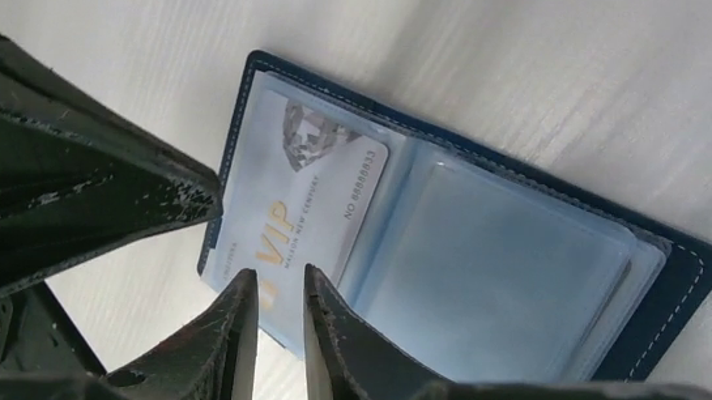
From the fingertips, the distance to the card holder seen at (498, 271) comes to 0.063 metres.
